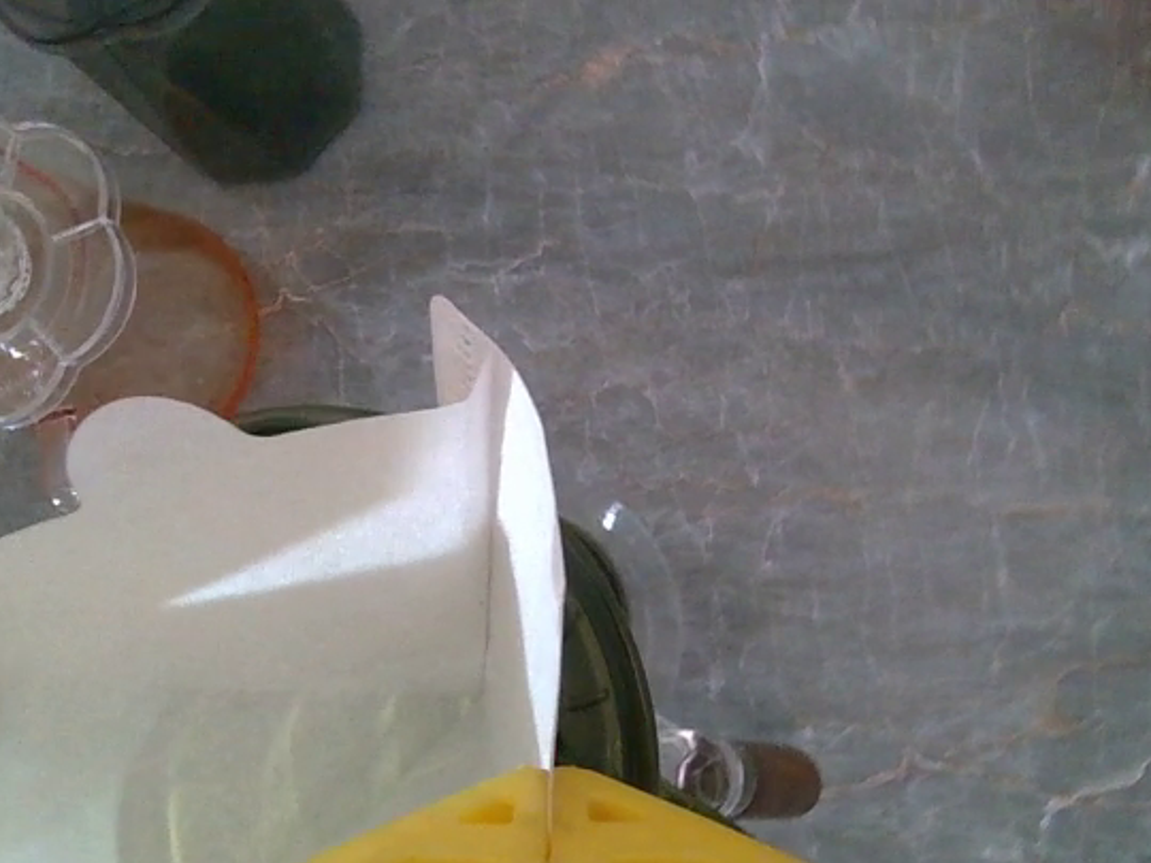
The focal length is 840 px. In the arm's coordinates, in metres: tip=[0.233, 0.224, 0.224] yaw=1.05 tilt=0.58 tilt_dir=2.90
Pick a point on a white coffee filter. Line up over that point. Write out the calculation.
White coffee filter: pixel (293, 612)
Going straight down, the gripper lands at: (660, 652)
Error right in the image ≈ -0.042 m
Error up in the image ≈ 0.021 m
Image right, in the arm's axes = (cos(yaw), sin(yaw)) = (cos(1.05), sin(1.05)) = (0.498, 0.867)
Image up, in the arm's axes = (-sin(yaw), cos(yaw)) = (-0.867, 0.498)
Move = error right × image right + error up × image up = -0.042 × (0.498, 0.867) + 0.021 × (-0.867, 0.498) = (-0.039, -0.026) m
Goal = tip + move = (0.233, 0.224) + (-0.039, -0.026) = (0.194, 0.198) m
Distance to move = √((-0.039)² + (-0.026)²) = 0.047 m
Lined up before the move (within 0.02 m)? 0.047 ≥ 0.02, so no
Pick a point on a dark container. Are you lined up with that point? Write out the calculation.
Dark container: pixel (258, 67)
Going straight down, the gripper lands at: (660, 652)
Error right in the image ≈ -0.130 m
Error up in the image ≈ 0.200 m
Image right, in the arm's axes = (cos(yaw), sin(yaw)) = (cos(1.05), sin(1.05)) = (0.498, 0.867)
Image up, in the arm's axes = (-sin(yaw), cos(yaw)) = (-0.867, 0.498)
Move = error right × image right + error up × image up = -0.130 × (0.498, 0.867) + 0.200 × (-0.867, 0.498) = (-0.238, -0.013) m
Goal = tip + move = (0.233, 0.224) + (-0.238, -0.013) = (-0.005, 0.211) m
Distance to move = √((-0.238)² + (-0.013)²) = 0.238 m
Lined up (within 0.02 m)? 0.238 ≥ 0.02, so no
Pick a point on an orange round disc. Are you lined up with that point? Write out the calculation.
Orange round disc: pixel (195, 312)
Going straight down, the gripper lands at: (660, 652)
Error right in the image ≈ -0.186 m
Error up in the image ≈ 0.135 m
Image right, in the arm's axes = (cos(yaw), sin(yaw)) = (cos(1.05), sin(1.05)) = (0.498, 0.867)
Image up, in the arm's axes = (-sin(yaw), cos(yaw)) = (-0.867, 0.498)
Move = error right × image right + error up × image up = -0.186 × (0.498, 0.867) + 0.135 × (-0.867, 0.498) = (-0.210, -0.094) m
Goal = tip + move = (0.233, 0.224) + (-0.210, -0.094) = (0.023, 0.130) m
Distance to move = √((-0.210)² + (-0.094)²) = 0.230 m
Lined up (within 0.02 m)? 0.230 ≥ 0.02, so no
